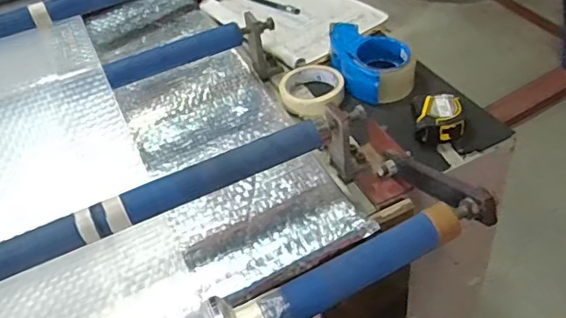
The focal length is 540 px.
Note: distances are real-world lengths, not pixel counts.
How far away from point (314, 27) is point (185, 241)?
48.2cm

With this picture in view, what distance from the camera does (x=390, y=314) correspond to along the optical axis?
0.82 m

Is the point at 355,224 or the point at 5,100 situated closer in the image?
the point at 355,224

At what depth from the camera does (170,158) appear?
2.438 feet

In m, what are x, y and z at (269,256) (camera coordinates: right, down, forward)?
(-0.015, 0.109, 0.602)

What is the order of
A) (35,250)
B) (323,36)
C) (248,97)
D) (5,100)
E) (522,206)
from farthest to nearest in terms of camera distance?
1. (522,206)
2. (323,36)
3. (248,97)
4. (5,100)
5. (35,250)

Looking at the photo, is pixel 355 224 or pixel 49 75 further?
pixel 49 75

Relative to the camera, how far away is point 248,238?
0.62 meters

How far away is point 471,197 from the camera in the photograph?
50.2 centimetres

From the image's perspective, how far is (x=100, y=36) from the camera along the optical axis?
1.03 m

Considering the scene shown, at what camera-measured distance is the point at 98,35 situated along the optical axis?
1.03 m

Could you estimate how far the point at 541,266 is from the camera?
5.308 feet

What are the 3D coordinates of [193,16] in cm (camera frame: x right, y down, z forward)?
(-16.0, -25.9, 99.4)

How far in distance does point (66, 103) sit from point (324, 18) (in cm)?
46.1

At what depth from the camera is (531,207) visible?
157.2 cm

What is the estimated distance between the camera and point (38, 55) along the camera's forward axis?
0.85m

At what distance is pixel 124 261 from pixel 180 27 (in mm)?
514

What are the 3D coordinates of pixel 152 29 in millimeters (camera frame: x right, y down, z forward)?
(-235, -235, 999)

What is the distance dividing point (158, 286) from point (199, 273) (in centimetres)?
4.7

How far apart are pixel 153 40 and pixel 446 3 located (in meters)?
1.73

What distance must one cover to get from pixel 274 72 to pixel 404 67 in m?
0.21

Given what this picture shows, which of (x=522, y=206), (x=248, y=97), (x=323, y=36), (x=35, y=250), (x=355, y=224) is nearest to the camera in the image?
(x=35, y=250)

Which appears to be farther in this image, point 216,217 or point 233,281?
point 216,217
